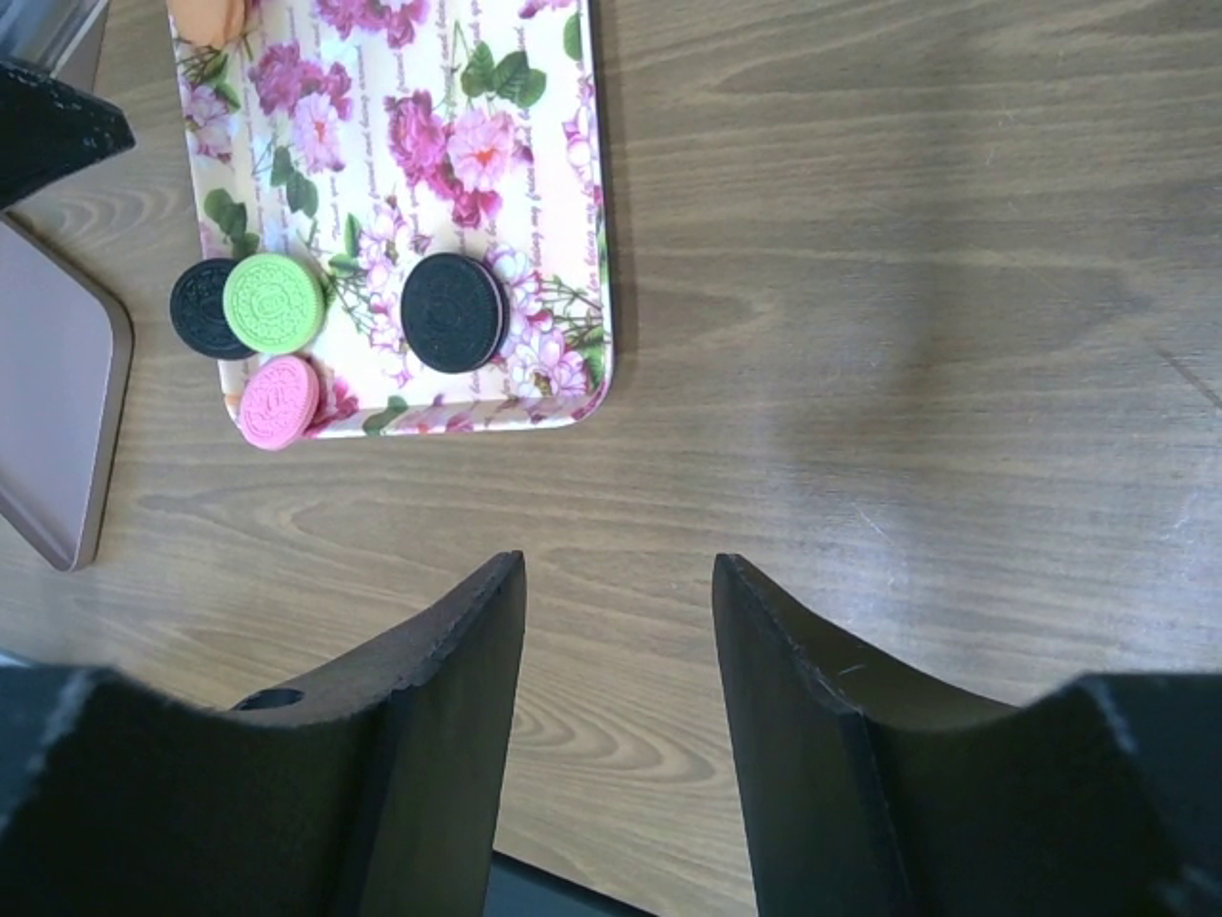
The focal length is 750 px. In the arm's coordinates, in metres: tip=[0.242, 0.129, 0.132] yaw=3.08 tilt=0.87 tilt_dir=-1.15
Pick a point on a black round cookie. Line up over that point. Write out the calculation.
Black round cookie: pixel (455, 319)
Going straight down, the gripper lands at: (785, 467)
Gap right in the picture ≈ -0.123 m
Gap up in the picture ≈ 0.052 m
Picture right, in the arm's axes = (cos(yaw), sin(yaw)) = (cos(3.08), sin(3.08)) = (-0.998, 0.062)
Picture up, in the arm's axes = (-sin(yaw), cos(yaw)) = (-0.062, -0.998)
Move = gap right × picture right + gap up × picture up = -0.123 × (-0.998, 0.062) + 0.052 × (-0.062, -0.998) = (0.120, -0.060) m
Goal = tip + move = (0.242, 0.129) + (0.120, -0.060) = (0.362, 0.069) m
Length of the move = √(0.120² + (-0.060)²) = 0.134 m
Lined up before moving (within 0.02 m)? 0.134 ≥ 0.02, so no
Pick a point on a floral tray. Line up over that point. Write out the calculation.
Floral tray: pixel (371, 134)
Going straight down, the gripper lands at: (785, 467)
Gap right in the picture ≈ -0.173 m
Gap up in the picture ≈ 0.129 m
Picture right, in the arm's axes = (cos(yaw), sin(yaw)) = (cos(3.08), sin(3.08)) = (-0.998, 0.062)
Picture up, in the arm's axes = (-sin(yaw), cos(yaw)) = (-0.062, -0.998)
Move = gap right × picture right + gap up × picture up = -0.173 × (-0.998, 0.062) + 0.129 × (-0.062, -0.998) = (0.165, -0.139) m
Goal = tip + move = (0.242, 0.129) + (0.165, -0.139) = (0.407, -0.010) m
Length of the move = √(0.165² + (-0.139)²) = 0.216 m
Lined up before moving (within 0.02 m)? 0.216 ≥ 0.02, so no
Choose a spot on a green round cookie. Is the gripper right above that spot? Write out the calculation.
Green round cookie: pixel (273, 297)
Going straight down, the gripper lands at: (785, 467)
Gap right in the picture ≈ -0.223 m
Gap up in the picture ≈ 0.064 m
Picture right, in the arm's axes = (cos(yaw), sin(yaw)) = (cos(3.08), sin(3.08)) = (-0.998, 0.062)
Picture up, in the arm's axes = (-sin(yaw), cos(yaw)) = (-0.062, -0.998)
Move = gap right × picture right + gap up × picture up = -0.223 × (-0.998, 0.062) + 0.064 × (-0.062, -0.998) = (0.219, -0.078) m
Goal = tip + move = (0.242, 0.129) + (0.219, -0.078) = (0.461, 0.051) m
Length of the move = √(0.219² + (-0.078)²) = 0.232 m
Lined up (within 0.02 m)? 0.232 ≥ 0.02, so no
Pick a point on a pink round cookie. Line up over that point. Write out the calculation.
Pink round cookie: pixel (281, 392)
Going straight down, the gripper lands at: (785, 467)
Gap right in the picture ≈ -0.226 m
Gap up in the picture ≈ 0.022 m
Picture right, in the arm's axes = (cos(yaw), sin(yaw)) = (cos(3.08), sin(3.08)) = (-0.998, 0.062)
Picture up, in the arm's axes = (-sin(yaw), cos(yaw)) = (-0.062, -0.998)
Move = gap right × picture right + gap up × picture up = -0.226 × (-0.998, 0.062) + 0.022 × (-0.062, -0.998) = (0.224, -0.036) m
Goal = tip + move = (0.242, 0.129) + (0.224, -0.036) = (0.466, 0.093) m
Length of the move = √(0.224² + (-0.036)²) = 0.227 m
Lined up before moving (within 0.02 m)? 0.227 ≥ 0.02, so no
